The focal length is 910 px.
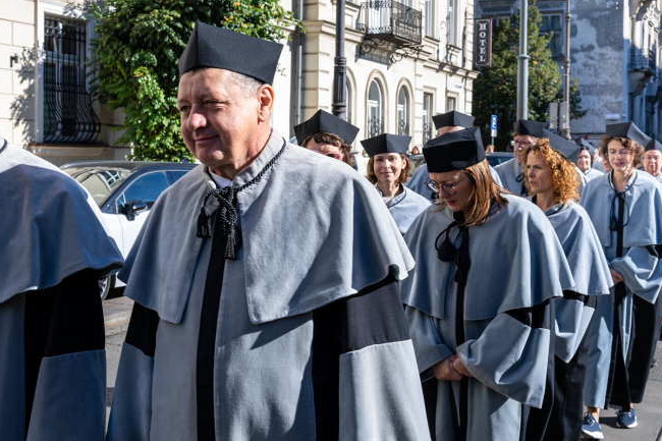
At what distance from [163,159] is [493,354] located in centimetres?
1243

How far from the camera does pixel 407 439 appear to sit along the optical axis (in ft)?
7.44

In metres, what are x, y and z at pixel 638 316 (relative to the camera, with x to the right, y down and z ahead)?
(2.11, 0.66, 6.44)

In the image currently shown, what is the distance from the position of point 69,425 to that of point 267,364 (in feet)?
1.82

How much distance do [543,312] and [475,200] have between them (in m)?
0.53

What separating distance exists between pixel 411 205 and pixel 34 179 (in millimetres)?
3910

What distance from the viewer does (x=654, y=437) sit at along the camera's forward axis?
5.92m

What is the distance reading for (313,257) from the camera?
2.25 m

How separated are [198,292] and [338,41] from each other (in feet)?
48.7

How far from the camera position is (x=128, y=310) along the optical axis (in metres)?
9.72

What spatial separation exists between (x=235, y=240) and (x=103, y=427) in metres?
0.63

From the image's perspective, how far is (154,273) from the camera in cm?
244

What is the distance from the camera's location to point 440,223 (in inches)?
155

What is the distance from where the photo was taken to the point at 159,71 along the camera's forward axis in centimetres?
1532

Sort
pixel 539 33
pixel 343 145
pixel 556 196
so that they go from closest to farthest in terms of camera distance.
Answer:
pixel 556 196, pixel 343 145, pixel 539 33

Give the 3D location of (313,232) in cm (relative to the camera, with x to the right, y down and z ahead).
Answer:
(-4, 3, 226)

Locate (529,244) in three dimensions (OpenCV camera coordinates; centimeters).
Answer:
(80, 10, 375)

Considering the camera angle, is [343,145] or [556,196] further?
[343,145]

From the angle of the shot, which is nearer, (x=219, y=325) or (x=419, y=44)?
(x=219, y=325)

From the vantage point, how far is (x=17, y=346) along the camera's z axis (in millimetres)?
2380

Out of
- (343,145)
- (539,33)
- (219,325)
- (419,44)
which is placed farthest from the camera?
(539,33)

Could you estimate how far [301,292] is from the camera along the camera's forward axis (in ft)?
7.27
